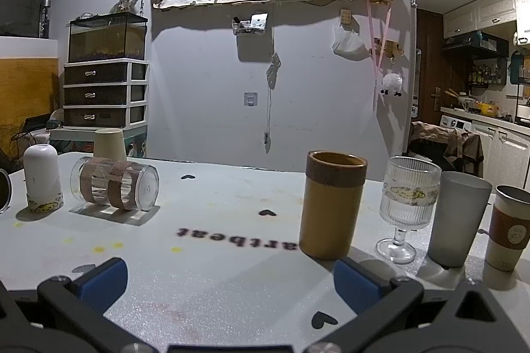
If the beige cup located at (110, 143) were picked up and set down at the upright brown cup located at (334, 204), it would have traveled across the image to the right.
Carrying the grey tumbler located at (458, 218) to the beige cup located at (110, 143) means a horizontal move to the left in the frame.
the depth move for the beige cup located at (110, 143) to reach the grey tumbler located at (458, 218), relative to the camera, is closer
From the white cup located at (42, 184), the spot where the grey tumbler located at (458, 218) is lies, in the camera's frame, 57 cm right, 4 cm down and 12 cm back.
